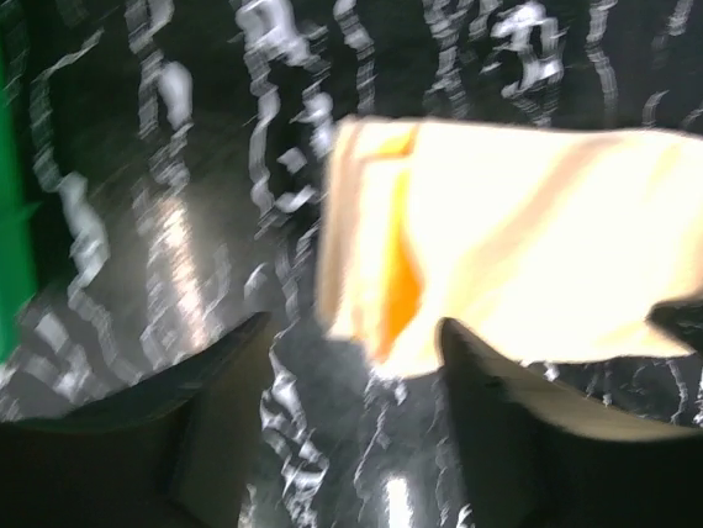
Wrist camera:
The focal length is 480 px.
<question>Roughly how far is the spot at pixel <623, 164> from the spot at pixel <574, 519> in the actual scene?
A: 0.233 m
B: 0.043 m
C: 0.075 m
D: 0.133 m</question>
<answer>A</answer>
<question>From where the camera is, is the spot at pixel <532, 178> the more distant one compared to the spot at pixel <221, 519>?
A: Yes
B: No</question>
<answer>A</answer>
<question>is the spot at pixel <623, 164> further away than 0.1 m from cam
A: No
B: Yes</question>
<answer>B</answer>
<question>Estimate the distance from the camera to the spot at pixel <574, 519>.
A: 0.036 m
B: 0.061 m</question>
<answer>B</answer>
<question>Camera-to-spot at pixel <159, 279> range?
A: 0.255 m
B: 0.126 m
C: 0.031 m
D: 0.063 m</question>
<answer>A</answer>
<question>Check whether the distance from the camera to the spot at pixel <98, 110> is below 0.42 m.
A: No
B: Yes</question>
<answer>B</answer>
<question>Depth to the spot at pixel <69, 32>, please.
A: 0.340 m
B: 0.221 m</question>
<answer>B</answer>
